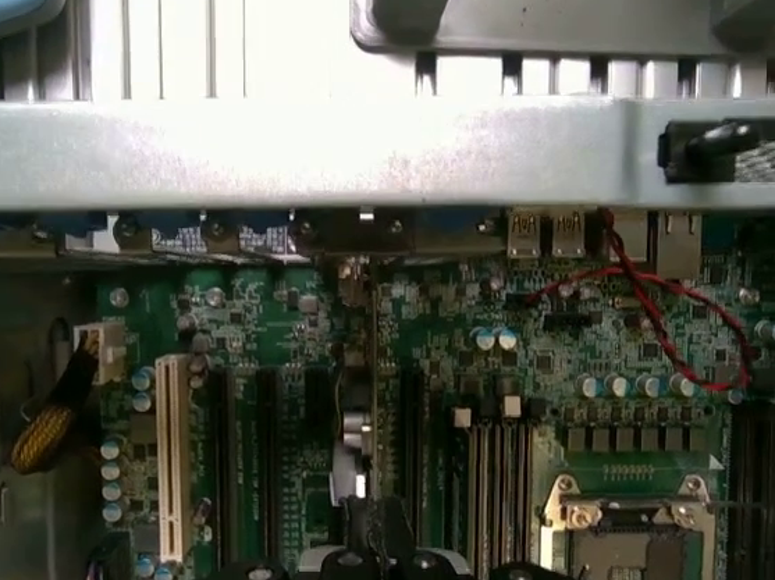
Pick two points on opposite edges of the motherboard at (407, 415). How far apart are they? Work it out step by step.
Real size ≈ 28.4 cm
Edges: (101, 406), (755, 427)
Size in pixels = sqrt((755 - 101)^2 + (427 - 406)^2) = 654 px
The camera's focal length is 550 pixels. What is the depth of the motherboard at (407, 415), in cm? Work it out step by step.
Distance from the camera = focal length * real size / size in pixels = 550 * 28.4 / 654 = 23.9 cm
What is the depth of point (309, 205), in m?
0.085
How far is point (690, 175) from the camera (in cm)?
8.3
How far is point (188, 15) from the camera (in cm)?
24.6
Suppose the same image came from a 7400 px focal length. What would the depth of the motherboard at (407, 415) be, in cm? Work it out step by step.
Distance from the camera = focal length * real size / size in pixels = 7400 * 28.4 / 654 = 321.3 cm
